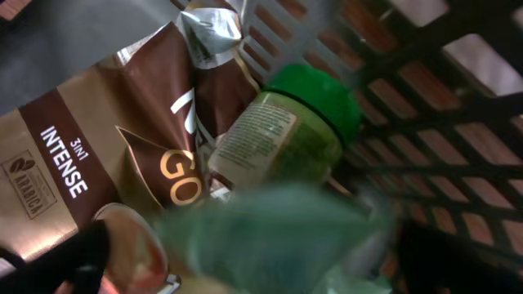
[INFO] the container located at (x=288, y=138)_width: 7 centimetres
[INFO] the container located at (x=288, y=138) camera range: 14 centimetres
